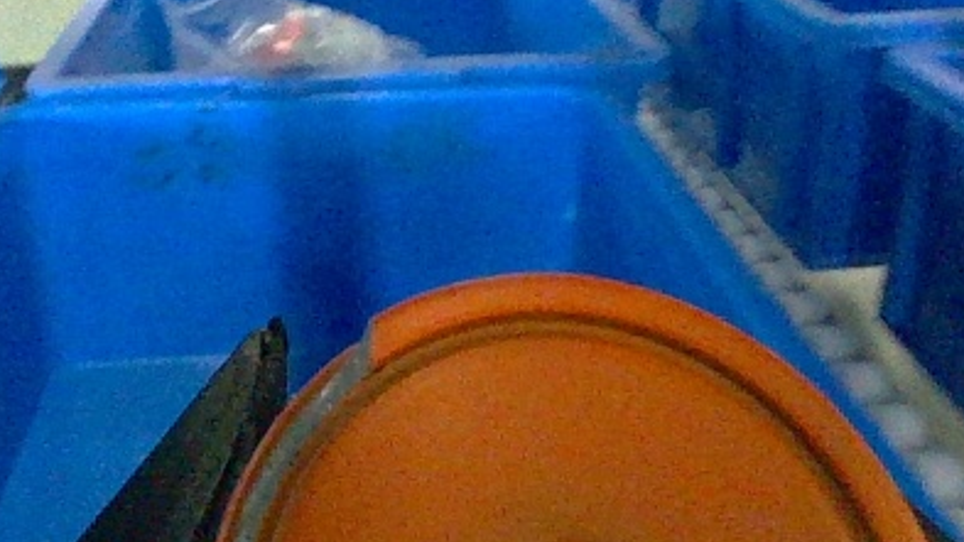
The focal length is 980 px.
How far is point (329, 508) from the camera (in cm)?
6.5
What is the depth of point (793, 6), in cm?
58.8
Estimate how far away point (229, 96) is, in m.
0.508
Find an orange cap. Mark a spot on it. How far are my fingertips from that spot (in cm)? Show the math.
Where the fingertips would meet: pixel (464, 355), depth: about 10.1 cm
Orange cap: pixel (560, 491), depth: about 6.2 cm
Ahead = object depth - fingertip depth = 6.2 - 10.1 = -3.9 cm
Right of the fingertips: about 0.3 cm
Down from the fingertips: about 0.0 cm
Straight-line distance = sqrt(ahead^2 + right^2 + down^2) = sqrt((-3.9)^2 + 0.3^2 + 0.0^2) = 3.9 cm
